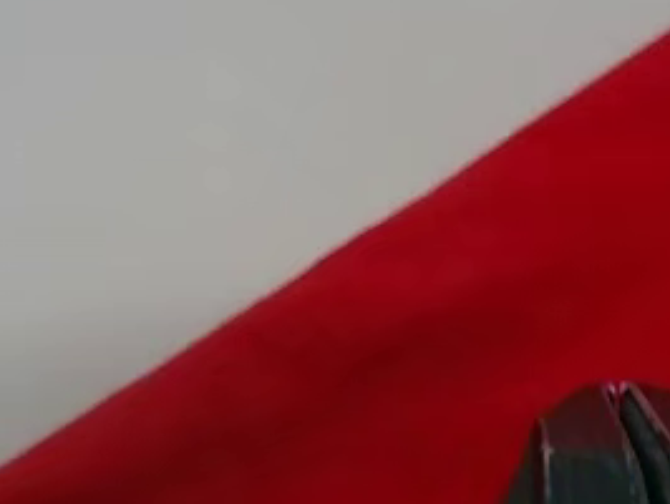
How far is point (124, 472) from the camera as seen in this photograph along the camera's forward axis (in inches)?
3.98

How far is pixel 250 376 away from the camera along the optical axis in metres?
0.106

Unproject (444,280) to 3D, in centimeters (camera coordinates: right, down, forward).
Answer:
(1.2, 0.3, 11.1)

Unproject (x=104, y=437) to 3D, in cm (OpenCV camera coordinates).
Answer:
(-2.3, 1.9, 10.4)

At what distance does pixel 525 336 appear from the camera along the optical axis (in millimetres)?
106

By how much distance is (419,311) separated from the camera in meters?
0.109

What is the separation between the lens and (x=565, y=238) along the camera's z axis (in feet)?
0.378

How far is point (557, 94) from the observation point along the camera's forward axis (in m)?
0.135

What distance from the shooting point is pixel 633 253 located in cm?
11.3

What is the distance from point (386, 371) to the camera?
0.345ft

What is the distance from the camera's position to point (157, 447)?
103 mm
